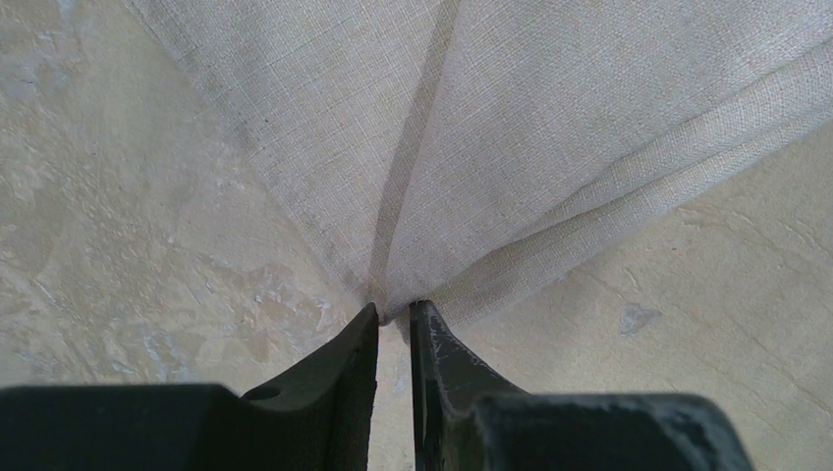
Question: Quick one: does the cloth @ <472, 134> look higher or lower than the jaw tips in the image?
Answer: Higher.

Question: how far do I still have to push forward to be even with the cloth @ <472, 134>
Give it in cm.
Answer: Roughly 3.7 cm.

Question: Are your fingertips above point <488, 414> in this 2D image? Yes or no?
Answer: Yes.

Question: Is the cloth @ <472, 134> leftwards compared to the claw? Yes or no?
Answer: no

